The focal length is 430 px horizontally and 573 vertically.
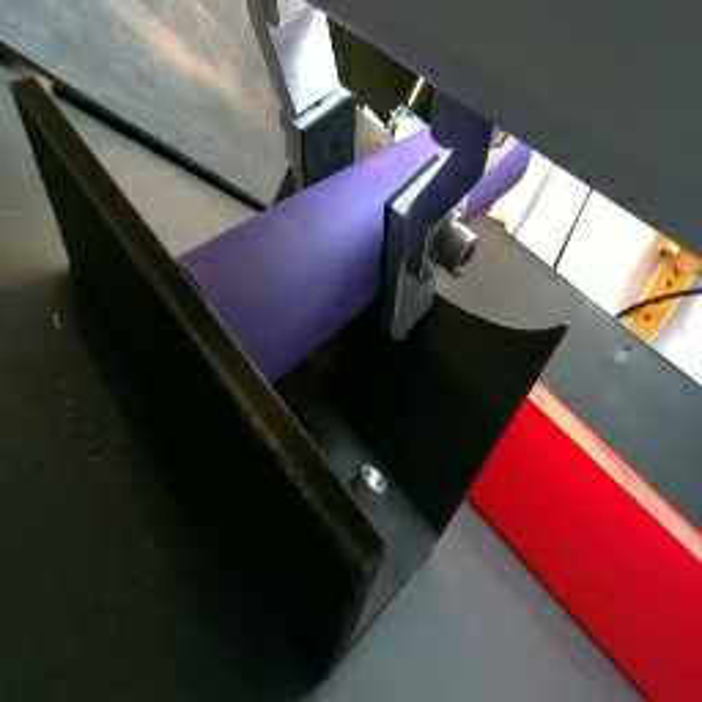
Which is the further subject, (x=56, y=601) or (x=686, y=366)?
(x=686, y=366)

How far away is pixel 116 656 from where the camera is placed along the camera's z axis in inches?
2.56

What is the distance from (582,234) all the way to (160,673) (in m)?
0.675

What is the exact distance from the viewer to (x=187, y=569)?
8.4 centimetres

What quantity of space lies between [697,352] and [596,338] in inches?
5.46

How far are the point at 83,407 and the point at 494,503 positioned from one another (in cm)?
18.3

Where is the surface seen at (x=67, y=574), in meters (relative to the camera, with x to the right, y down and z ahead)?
(-0.045, 0.027, 0.069)

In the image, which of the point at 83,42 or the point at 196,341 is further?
the point at 83,42

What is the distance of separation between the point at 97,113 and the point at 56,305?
0.215 meters

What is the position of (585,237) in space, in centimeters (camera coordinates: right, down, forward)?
(34.5, -12.2, 60.5)

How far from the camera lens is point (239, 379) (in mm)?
72

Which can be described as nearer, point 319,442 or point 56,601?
point 56,601

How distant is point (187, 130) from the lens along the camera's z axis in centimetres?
34.2

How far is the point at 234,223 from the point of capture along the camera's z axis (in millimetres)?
322

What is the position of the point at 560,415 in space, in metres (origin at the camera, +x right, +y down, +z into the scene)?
(0.139, 0.031, 0.272)

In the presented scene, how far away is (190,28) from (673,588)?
431 mm

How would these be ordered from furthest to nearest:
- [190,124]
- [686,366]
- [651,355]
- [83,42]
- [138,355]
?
[686,366]
[651,355]
[190,124]
[83,42]
[138,355]

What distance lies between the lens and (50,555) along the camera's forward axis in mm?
69

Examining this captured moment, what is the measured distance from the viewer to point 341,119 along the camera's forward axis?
139mm

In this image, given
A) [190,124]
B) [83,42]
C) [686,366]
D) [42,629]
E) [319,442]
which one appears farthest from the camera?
[686,366]

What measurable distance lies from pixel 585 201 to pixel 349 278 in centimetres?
61.7

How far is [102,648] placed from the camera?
0.065 metres

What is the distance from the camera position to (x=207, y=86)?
370mm
